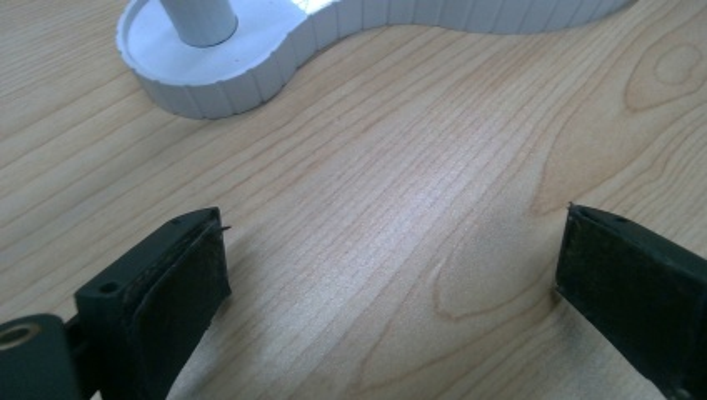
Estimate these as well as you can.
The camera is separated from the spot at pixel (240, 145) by 0.12 meters.
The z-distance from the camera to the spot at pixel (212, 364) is 0.09 meters.
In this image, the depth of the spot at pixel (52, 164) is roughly 0.11 meters.
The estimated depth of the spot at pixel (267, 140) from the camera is 0.12 meters.
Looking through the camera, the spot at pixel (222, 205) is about 0.11 meters away.
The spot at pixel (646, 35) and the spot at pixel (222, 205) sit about 0.17 meters from each other.
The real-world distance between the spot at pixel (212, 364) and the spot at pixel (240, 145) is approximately 0.06 meters.
